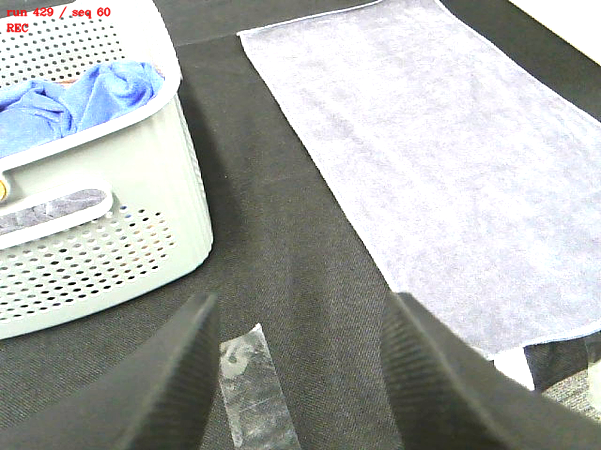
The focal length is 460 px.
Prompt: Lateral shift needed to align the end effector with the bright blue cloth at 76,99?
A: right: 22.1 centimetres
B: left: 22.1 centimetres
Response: B: left: 22.1 centimetres

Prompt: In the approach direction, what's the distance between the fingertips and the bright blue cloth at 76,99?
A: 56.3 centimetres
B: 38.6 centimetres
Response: B: 38.6 centimetres

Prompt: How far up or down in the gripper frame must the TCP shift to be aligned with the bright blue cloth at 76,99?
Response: up: 0.4 centimetres

